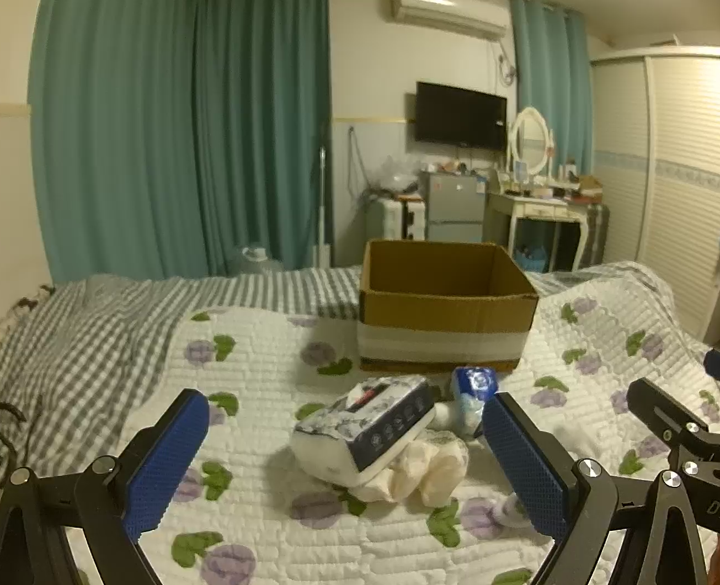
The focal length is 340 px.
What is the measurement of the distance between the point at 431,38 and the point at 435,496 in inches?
99.92

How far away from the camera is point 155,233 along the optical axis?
53.81 inches

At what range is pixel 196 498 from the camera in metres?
0.232

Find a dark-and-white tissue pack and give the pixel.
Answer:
(365,427)

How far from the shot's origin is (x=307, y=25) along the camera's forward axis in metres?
1.741

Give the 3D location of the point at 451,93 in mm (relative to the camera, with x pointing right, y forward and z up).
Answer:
(626, 1946, 1332)

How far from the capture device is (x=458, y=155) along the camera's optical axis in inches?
85.02

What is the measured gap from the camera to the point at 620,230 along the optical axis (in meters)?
2.013

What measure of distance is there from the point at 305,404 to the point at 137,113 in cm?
143.8

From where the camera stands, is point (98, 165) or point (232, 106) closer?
point (98, 165)

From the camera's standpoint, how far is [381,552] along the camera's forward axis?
0.198m

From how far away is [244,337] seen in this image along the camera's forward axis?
17.02 inches

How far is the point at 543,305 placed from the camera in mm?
520

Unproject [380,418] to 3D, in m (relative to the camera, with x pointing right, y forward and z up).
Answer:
(0.017, 0.252, -0.097)

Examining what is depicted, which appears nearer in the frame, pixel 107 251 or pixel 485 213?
pixel 107 251

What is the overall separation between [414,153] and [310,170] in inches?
27.91

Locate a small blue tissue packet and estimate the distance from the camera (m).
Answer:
(475,383), 0.334 m

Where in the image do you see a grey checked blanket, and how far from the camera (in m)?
(86, 325), 0.369 m

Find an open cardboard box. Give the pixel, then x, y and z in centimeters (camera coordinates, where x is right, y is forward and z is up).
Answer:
[448,306], at (9.5, 35.7, -1.5)

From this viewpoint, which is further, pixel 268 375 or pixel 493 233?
pixel 493 233

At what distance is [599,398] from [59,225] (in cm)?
125.2
